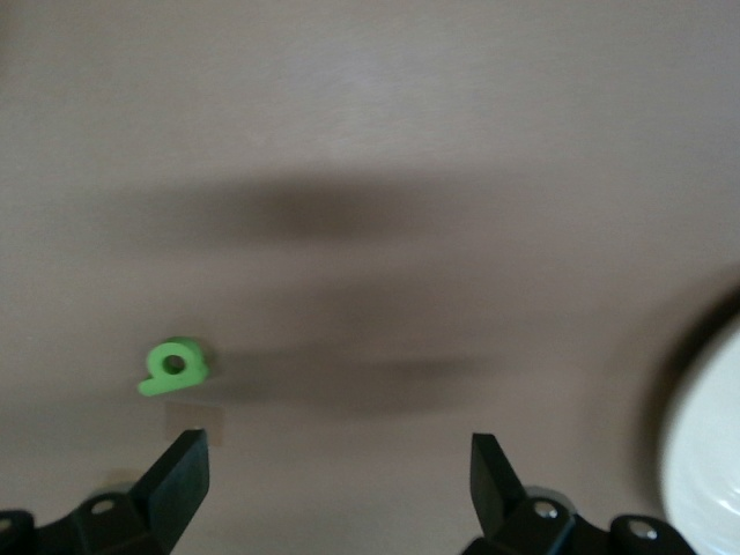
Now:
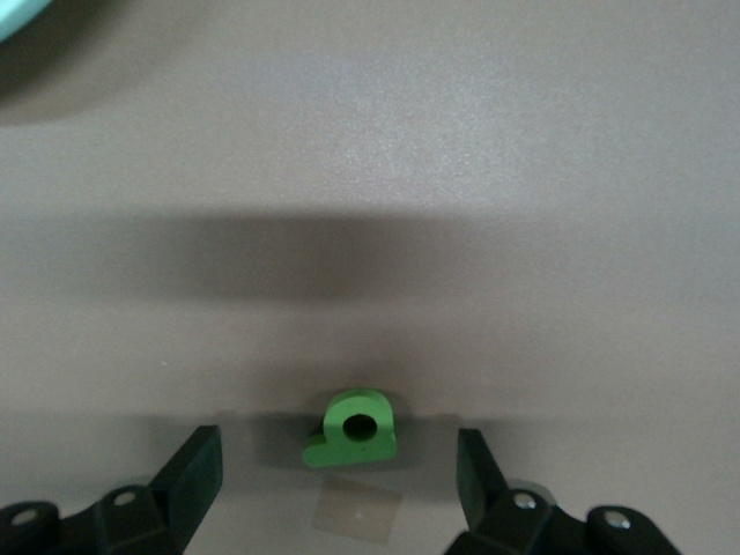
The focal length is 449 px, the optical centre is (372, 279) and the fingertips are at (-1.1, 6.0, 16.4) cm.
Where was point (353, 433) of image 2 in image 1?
[170, 369]
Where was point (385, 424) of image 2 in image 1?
[193, 360]
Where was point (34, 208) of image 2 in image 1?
out of view
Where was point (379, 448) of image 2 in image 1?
[191, 376]
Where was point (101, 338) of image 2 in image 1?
out of view
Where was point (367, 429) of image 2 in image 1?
[180, 365]
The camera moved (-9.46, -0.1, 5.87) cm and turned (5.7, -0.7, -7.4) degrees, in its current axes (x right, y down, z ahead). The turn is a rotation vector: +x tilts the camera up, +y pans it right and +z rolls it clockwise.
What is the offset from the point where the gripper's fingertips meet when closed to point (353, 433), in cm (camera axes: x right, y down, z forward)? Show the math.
In image 1: (170, 369)
Lens distortion: small
With the camera's turn undone = (170, 369) rotated by (-5.7, 0.7, 7.4) degrees = (159, 389)
Disparity in x = 159 - 353 = -194 px
Pixels from centre = 159 - 372 = -213 px
Depth = (focal length · move right - pixels from centre · move ahead) / disparity = (449 · (-9.46) - (-213) · 5.87) / (-194) = (-4247.54 - (-1250.31)) / (-194) = -2997.23 / (-194) = 15.4 cm
Right of the camera = (x - centre x) · depth / focal length = (353 - 372) · 15.4 / 449 = -0.7 cm
Down from the camera = (y - centre y) · depth / focal length = (433 - 279) · 15.4 / 449 = 5.3 cm
Offset = (right, down, depth) - fingertips = (-0.7, 5.3, 15.4) - (-1.1, 6.0, 16.4) = (0.4, -0.7, -1.0) cm
Would the fingertips close on that exact spot? yes
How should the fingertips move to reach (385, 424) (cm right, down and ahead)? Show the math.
In image 1: (193, 360)
Lens distortion: small
With the camera's turn undone = (193, 360) rotated by (-5.7, 0.7, 7.4) degrees = (184, 382)
Disparity in x = 184 - 385 = -201 px
Pixels from centre = 184 - 372 = -188 px
Depth = (focal length · move right - pixels from centre · move ahead) / disparity = (449 · (-9.46) - (-188) · 5.87) / (-201) = (-4247.54 - (-1103.56)) / (-201) = -3143.98 / (-201) = 15.6 cm
Right of the camera = (x - centre x) · depth / focal length = (385 - 372) · 15.6 / 449 = 0.5 cm
Down from the camera = (y - centre y) · depth / focal length = (424 - 279) · 15.6 / 449 = 5.0 cm
Offset = (right, down, depth) - fingertips = (0.5, 5.0, 15.6) - (-1.1, 6.0, 16.4) = (1.6, -1.0, -0.8) cm
Would the fingertips close on that exact spot? yes
